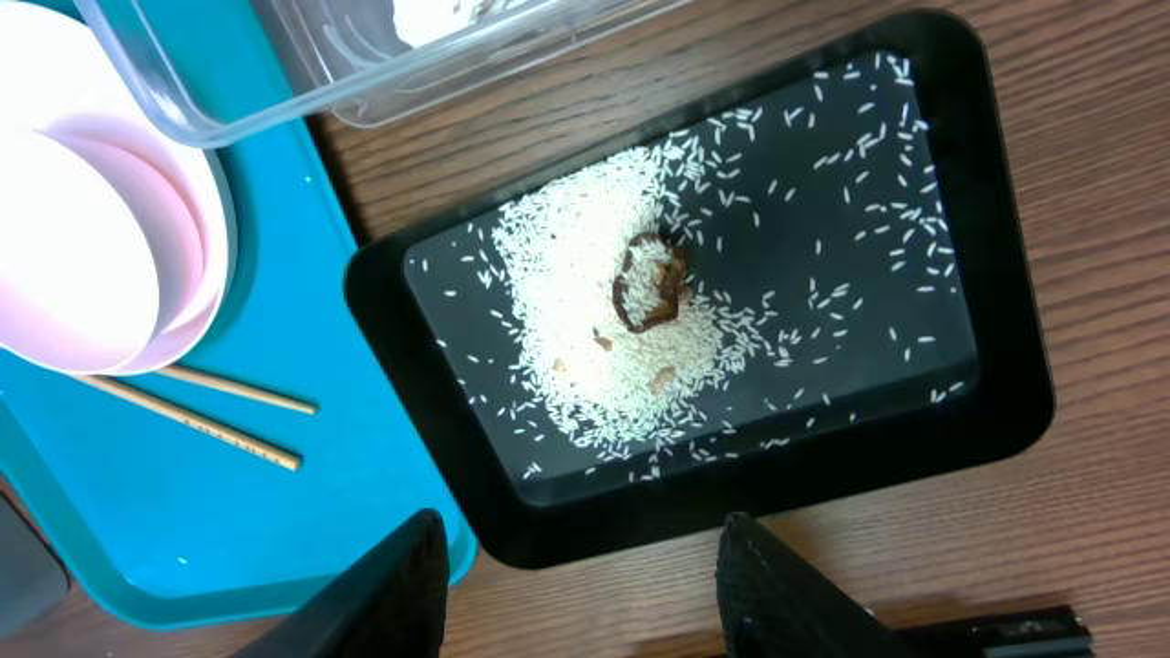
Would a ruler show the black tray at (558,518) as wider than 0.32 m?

No

